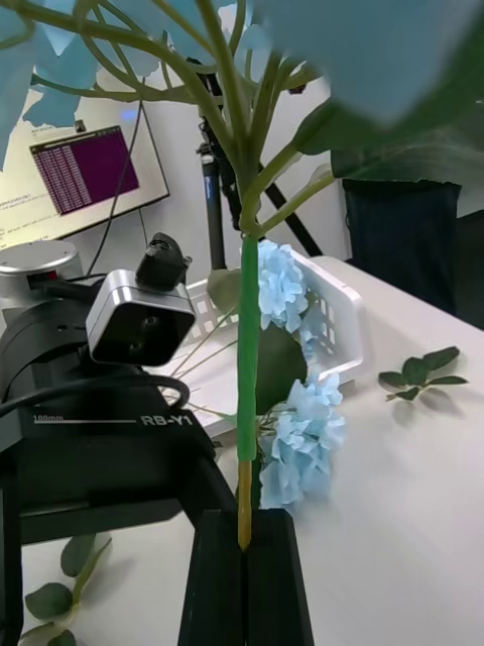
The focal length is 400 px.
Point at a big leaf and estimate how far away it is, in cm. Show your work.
Pixel: (279, 359)
Edge pixels: (280, 402), (284, 329)
Apparent size = √((284 - 280)² + (402 - 329)²) = 73 px
Actual size ≈ 8.1 cm
Depth = focal length × actual size / apparent size = 400 × 8.1 / 73 = 44.4 cm
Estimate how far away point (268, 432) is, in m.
0.40
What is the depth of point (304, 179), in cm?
220.8
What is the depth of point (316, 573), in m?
0.35
